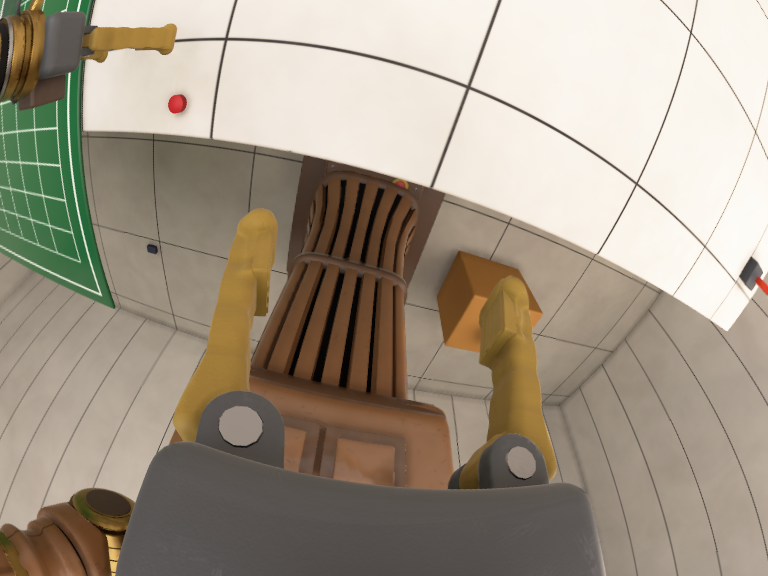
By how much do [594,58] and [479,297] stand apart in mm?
798

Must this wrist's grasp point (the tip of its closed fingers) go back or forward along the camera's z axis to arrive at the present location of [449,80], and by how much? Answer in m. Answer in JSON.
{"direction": "forward", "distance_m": 0.098}

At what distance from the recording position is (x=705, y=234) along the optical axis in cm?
29.5

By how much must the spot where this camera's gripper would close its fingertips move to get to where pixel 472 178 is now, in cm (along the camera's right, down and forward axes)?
(9.1, -10.5, 15.7)

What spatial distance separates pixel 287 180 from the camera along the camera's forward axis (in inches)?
40.23

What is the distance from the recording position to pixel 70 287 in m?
0.39

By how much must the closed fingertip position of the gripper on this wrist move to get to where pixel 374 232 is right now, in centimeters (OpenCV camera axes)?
(-2.5, -12.8, 60.4)

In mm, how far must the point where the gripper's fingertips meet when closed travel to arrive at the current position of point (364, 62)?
221

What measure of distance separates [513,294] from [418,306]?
4.065 ft

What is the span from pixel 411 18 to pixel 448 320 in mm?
998

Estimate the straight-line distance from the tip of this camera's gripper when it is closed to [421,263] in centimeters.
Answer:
110.0

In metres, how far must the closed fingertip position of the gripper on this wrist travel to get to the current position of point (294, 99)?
0.23

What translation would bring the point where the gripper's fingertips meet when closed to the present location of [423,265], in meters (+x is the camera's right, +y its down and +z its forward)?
(0.160, -0.083, 1.091)

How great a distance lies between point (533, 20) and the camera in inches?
7.26

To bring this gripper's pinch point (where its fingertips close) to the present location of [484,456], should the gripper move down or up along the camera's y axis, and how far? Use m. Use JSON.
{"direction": "down", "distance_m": 0.050}

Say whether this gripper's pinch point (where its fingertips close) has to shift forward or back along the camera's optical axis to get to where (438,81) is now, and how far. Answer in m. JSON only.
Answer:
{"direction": "forward", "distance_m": 0.100}

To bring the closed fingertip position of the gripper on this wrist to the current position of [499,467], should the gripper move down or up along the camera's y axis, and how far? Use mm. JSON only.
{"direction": "down", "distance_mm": 51}

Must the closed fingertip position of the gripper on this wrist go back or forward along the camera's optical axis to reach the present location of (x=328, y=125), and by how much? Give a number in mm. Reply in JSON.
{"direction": "forward", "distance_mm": 129}

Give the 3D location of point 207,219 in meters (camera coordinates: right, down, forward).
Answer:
(-0.752, -0.292, 1.112)

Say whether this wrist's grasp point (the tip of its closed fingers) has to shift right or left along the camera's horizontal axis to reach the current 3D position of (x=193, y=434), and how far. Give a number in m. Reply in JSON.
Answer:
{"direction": "left", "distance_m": 0.042}
